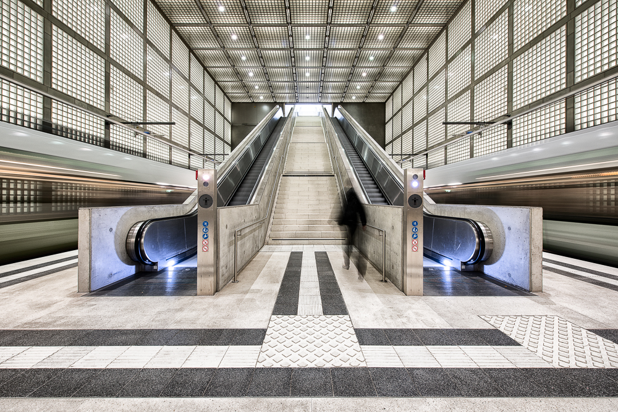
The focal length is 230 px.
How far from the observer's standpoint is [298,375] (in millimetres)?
1831

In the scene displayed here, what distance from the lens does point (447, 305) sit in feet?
10.3

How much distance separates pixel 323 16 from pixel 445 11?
5.73 meters

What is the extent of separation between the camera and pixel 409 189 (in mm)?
3580

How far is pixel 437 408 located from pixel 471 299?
2342 mm

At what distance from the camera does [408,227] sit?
3.56 metres

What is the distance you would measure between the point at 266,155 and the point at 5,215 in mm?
8383

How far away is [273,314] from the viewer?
286cm

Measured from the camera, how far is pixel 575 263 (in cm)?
515

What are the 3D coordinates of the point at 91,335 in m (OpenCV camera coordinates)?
(-2.27, 1.35, 2.41)

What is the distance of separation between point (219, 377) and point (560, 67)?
10481 millimetres

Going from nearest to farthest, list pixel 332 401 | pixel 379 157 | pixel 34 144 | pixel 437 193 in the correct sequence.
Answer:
pixel 332 401
pixel 34 144
pixel 379 157
pixel 437 193

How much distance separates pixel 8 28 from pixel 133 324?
25.0 feet

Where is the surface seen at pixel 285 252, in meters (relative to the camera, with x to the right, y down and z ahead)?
(-0.63, 1.24, 6.11)

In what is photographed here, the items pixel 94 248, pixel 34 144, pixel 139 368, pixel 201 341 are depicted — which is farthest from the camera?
pixel 34 144

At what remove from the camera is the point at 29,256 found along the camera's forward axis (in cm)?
543

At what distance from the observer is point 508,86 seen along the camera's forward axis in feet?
26.9

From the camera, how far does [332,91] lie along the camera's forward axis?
1873cm

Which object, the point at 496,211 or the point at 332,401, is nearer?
the point at 332,401

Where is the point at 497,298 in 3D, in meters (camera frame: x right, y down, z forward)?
(2.75, 1.35, 3.36)

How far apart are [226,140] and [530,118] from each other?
18447 mm

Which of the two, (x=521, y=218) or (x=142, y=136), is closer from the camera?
(x=521, y=218)

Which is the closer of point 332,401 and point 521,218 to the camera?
point 332,401
